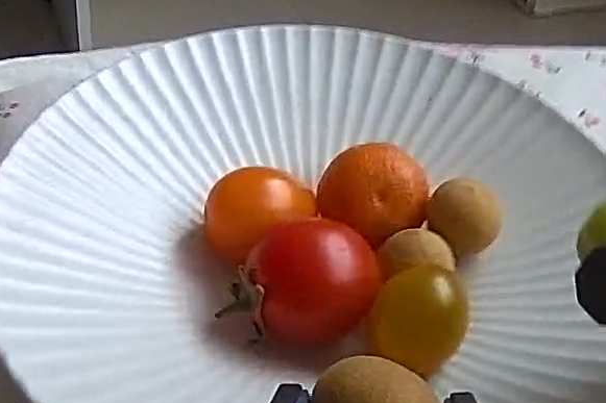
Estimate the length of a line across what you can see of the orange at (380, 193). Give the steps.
Real span: about 3.5 cm
Opposite edges: (329, 164), (424, 219)
Span in pixels = sqrt((424 - 329)^2 + (219 - 164)^2) = 110 px
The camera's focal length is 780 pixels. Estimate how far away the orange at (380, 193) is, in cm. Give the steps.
Distance = focal length * real span / span in pixels = 780 * 3.5 / 110 = 24.8 cm
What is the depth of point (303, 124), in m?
0.29
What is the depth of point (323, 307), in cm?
21.7
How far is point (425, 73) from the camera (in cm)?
30.0
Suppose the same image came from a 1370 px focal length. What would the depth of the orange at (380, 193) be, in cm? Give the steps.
Distance = focal length * real span / span in pixels = 1370 * 3.5 / 110 = 43.6 cm
